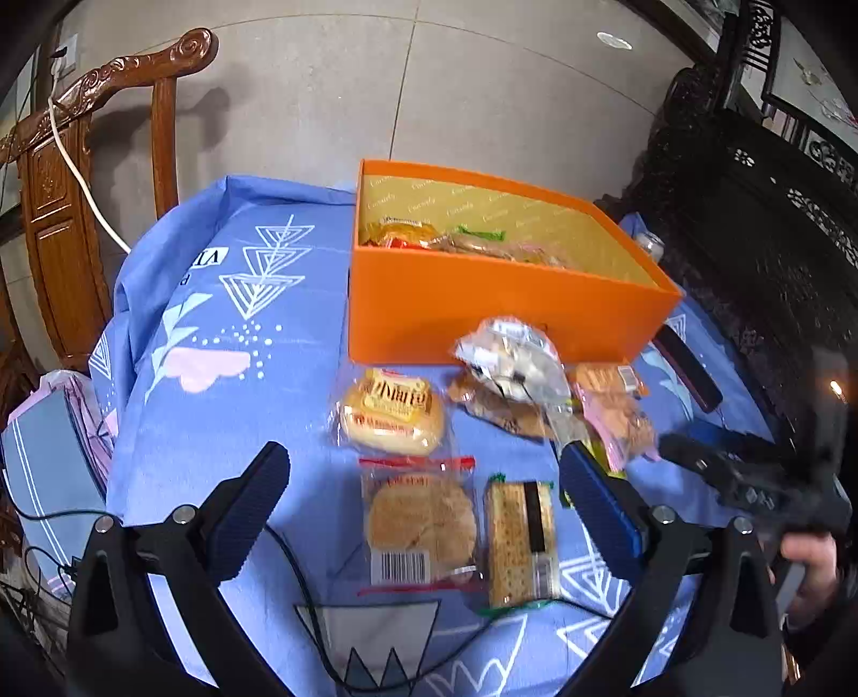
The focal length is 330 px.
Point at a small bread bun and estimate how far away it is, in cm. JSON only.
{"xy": [391, 412], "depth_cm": 21.7}
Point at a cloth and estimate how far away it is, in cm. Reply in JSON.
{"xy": [221, 349], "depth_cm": 26.7}
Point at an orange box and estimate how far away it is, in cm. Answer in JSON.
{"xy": [412, 301], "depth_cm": 23.5}
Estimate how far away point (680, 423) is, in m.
0.30
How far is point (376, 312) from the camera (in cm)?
24.0
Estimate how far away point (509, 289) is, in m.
0.24
